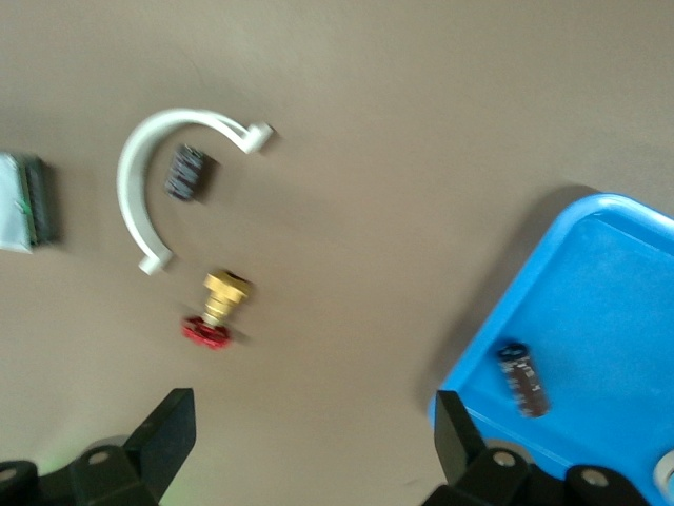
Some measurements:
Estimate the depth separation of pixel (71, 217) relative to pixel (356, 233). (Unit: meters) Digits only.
0.070

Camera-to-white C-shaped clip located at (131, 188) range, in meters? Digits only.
0.406

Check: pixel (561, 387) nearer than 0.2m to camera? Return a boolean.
false

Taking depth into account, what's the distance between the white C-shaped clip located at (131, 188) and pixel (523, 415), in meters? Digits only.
0.446

